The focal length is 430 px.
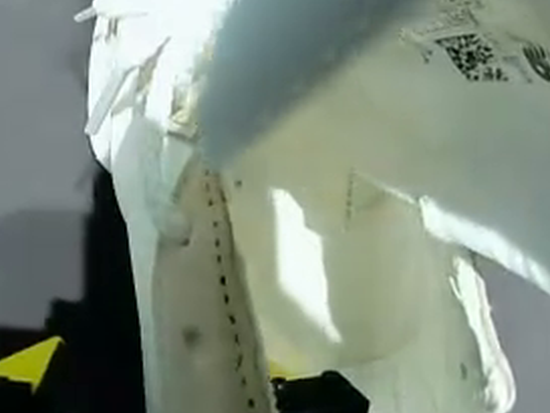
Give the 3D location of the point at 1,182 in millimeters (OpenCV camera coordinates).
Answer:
(-103, -9, 138)

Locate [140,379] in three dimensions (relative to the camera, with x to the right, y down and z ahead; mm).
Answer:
(-49, 68, 151)

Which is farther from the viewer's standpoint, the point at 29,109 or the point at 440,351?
the point at 440,351

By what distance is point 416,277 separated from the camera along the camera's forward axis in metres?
0.18

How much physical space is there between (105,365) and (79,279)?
36 millimetres

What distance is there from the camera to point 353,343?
17.2 centimetres

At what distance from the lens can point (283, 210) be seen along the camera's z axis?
0.510 ft

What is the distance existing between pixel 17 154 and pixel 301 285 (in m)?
0.12

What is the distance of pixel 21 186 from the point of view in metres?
0.14

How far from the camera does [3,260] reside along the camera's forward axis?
13.6cm

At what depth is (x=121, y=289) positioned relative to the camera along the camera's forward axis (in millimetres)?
151

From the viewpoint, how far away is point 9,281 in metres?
0.14

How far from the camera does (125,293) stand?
151 mm

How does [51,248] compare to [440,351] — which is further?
[440,351]

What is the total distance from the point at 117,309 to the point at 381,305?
4.23 inches

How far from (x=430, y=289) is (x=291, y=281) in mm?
68

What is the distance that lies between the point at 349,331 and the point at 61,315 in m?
0.12

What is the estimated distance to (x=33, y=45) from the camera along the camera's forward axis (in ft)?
0.48

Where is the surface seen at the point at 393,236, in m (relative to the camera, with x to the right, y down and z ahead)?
(0.050, 0.013, 0.173)

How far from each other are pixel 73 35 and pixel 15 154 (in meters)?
0.06
